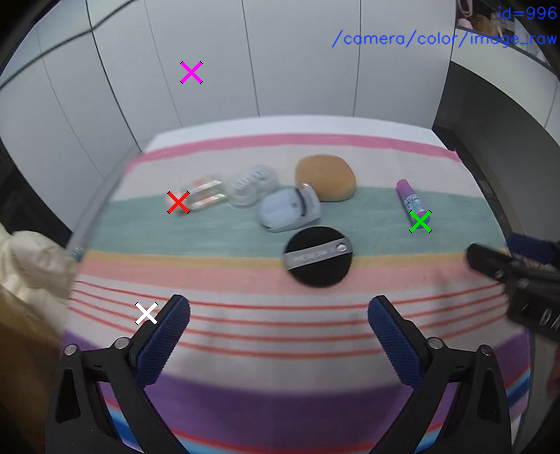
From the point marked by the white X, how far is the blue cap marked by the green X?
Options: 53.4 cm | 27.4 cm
27.4 cm
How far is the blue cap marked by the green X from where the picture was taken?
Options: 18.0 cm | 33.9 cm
18.0 cm
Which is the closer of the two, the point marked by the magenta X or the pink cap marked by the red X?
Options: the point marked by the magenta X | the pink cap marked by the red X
the pink cap marked by the red X
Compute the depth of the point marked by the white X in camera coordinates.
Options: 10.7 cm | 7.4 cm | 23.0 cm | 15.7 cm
15.7 cm
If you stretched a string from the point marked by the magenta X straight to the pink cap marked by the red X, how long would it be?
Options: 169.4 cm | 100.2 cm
100.2 cm
